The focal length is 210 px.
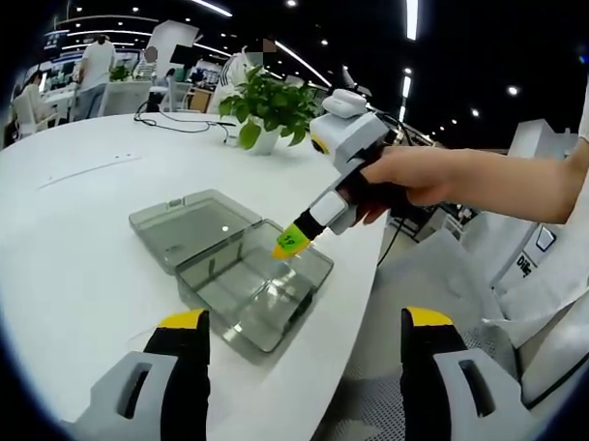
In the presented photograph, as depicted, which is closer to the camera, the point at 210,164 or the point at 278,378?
the point at 278,378

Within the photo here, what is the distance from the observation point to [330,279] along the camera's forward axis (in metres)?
0.30

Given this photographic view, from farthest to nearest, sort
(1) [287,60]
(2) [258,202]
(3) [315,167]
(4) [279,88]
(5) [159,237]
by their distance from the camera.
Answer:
(1) [287,60] > (3) [315,167] > (4) [279,88] > (2) [258,202] > (5) [159,237]

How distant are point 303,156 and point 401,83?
435.8 cm

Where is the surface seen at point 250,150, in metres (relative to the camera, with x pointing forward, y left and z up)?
(0.650, 0.151, 0.236)

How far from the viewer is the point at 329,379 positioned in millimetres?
163

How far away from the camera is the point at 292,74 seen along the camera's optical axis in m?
4.41

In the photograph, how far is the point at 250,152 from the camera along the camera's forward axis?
656 mm

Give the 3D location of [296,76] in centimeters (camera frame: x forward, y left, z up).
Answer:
(444.2, -1.0, 380.6)

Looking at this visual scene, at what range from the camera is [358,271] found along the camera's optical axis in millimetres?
345

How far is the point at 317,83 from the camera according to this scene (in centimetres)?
447.1

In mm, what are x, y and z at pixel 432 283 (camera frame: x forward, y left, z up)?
(236, -199, -92)

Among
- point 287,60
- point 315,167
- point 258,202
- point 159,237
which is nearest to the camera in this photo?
point 159,237

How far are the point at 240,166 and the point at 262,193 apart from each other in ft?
0.48

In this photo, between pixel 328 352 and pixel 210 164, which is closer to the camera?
pixel 328 352

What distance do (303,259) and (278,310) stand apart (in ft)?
0.27

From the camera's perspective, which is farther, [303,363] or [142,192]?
[142,192]

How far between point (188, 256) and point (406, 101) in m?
5.55

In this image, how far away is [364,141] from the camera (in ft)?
0.59

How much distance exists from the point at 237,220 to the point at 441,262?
320 mm

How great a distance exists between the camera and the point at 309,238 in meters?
0.20

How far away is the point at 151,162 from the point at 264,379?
47.4cm

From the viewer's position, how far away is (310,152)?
1.09 m
